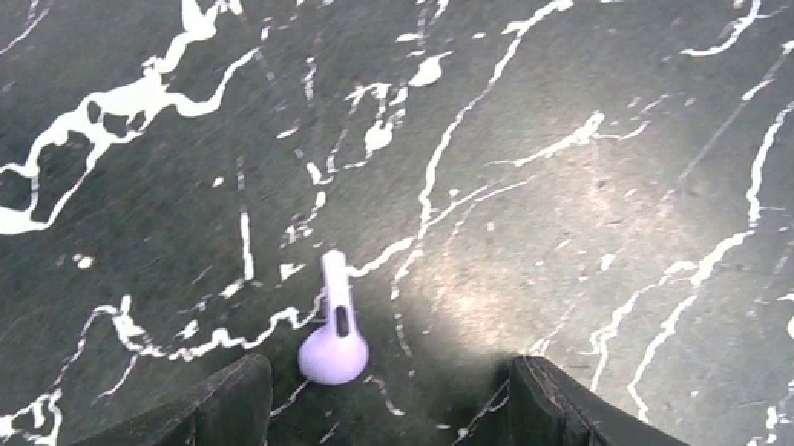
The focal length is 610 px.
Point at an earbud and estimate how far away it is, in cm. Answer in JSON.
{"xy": [334, 354], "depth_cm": 14.2}
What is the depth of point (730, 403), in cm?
16.0
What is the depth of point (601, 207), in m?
0.161
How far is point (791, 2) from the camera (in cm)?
16.8
